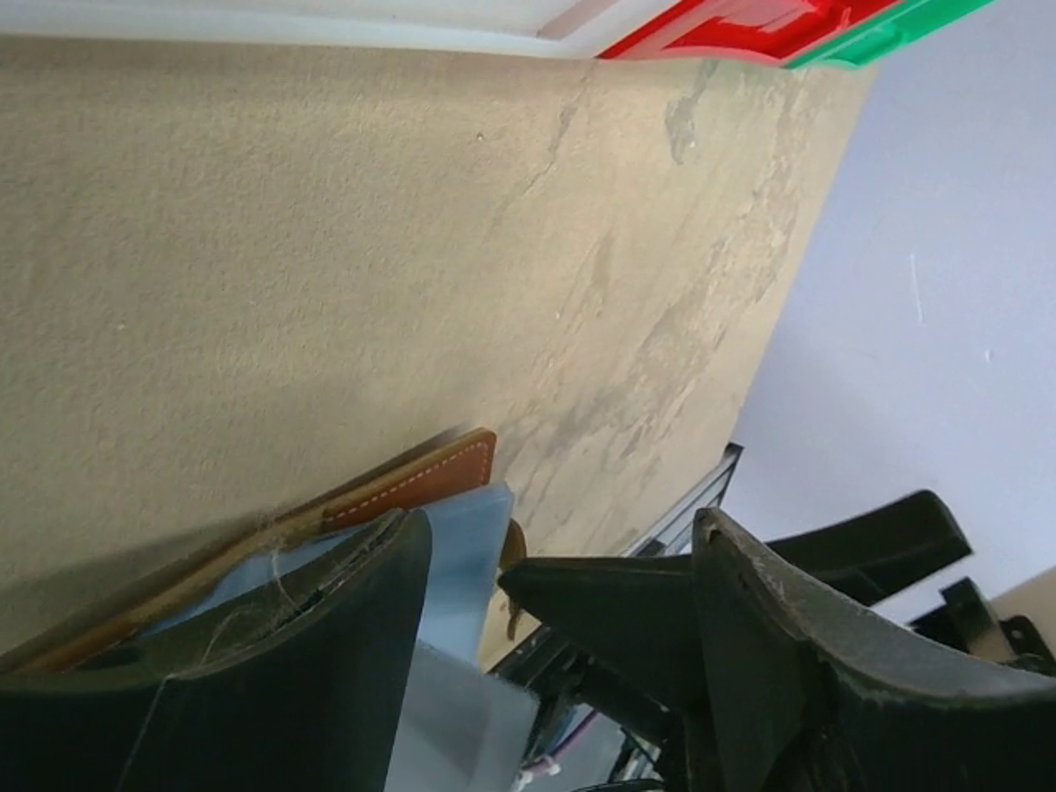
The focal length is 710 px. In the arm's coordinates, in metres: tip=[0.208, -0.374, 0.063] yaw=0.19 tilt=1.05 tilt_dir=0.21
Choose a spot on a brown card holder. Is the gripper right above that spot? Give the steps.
Brown card holder: at (446, 471)
Going straight down, the gripper lands at: (362, 425)
Error right in the image ≈ 0.014 m
Error up in the image ≈ -0.025 m
Image right, in the arm's axes = (cos(yaw), sin(yaw)) = (cos(0.19), sin(0.19)) = (0.982, 0.189)
Image up, in the arm's axes = (-sin(yaw), cos(yaw)) = (-0.189, 0.982)
Move = error right × image right + error up × image up = 0.014 × (0.982, 0.189) + (-0.025) × (-0.189, 0.982) = (0.018, -0.022) m
New position = tip + move = (0.208, -0.374) + (0.018, -0.022) = (0.226, -0.396) m
Distance to move = √(0.018² + (-0.022)²) = 0.028 m
Lined up (within 0.02 m)? 0.028 ≥ 0.02, so no
